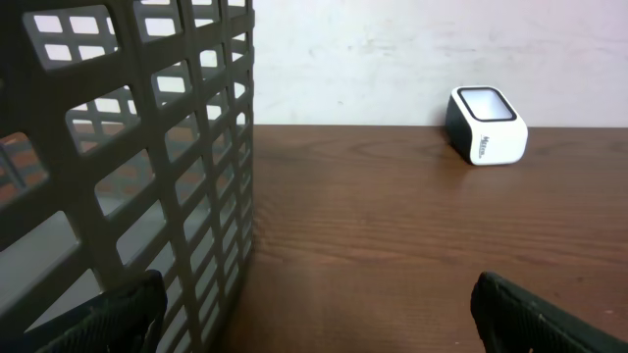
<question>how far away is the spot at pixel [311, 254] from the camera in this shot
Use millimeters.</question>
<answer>Around 324 millimeters.</answer>
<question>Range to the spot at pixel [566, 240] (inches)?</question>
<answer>Roughly 13.5 inches.</answer>
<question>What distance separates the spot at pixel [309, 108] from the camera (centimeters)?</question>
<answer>Roughly 58.5 centimeters from the viewpoint.</answer>
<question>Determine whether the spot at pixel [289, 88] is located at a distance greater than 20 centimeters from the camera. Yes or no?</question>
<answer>yes</answer>
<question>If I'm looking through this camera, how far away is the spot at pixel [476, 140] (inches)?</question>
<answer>It's about 17.8 inches away.</answer>
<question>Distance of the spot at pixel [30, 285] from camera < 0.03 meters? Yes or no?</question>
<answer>no</answer>
